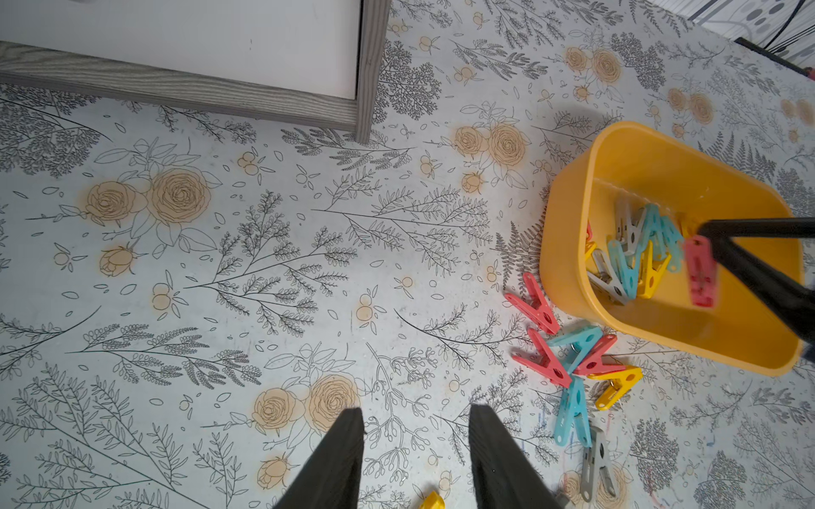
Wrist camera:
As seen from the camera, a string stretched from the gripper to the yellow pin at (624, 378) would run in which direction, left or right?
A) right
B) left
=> A)
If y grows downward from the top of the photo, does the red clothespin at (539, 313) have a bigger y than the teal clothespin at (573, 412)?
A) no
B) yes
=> A)
